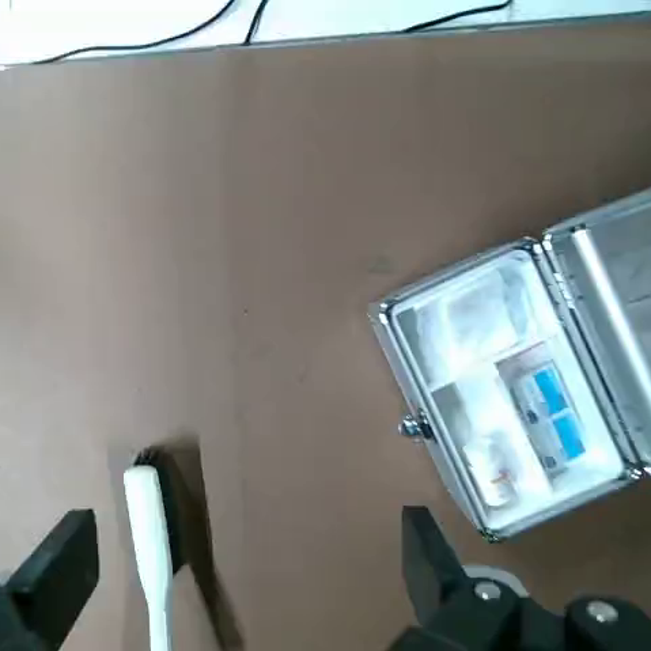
Query: Is the metal case at column 513, row 386 to the gripper's left or to its right?
Result: Right.
Query: How far off is the metal case at column 513, row 386 from whoever took this picture?
Result: Approximately 51 centimeters.
